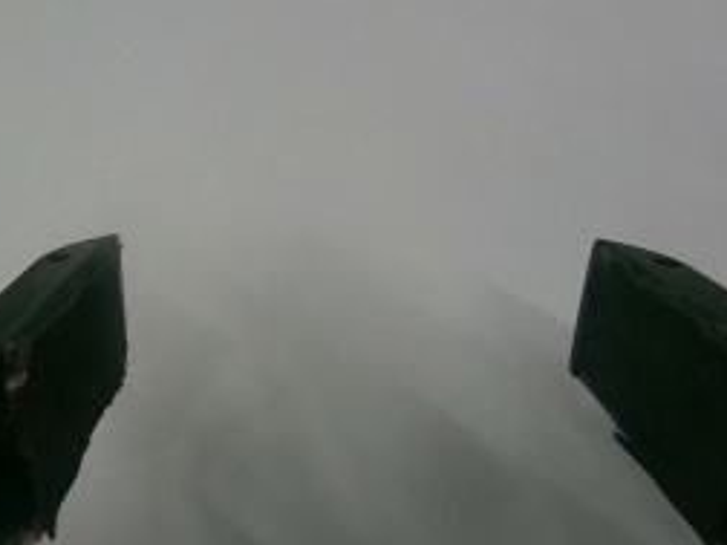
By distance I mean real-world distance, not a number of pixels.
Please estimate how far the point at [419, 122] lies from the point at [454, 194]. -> I get 1.2 inches.
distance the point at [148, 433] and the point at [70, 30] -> The distance is about 6.0 inches.
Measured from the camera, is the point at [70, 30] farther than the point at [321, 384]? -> Yes
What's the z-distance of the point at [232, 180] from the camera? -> Depth: 6.7 inches.
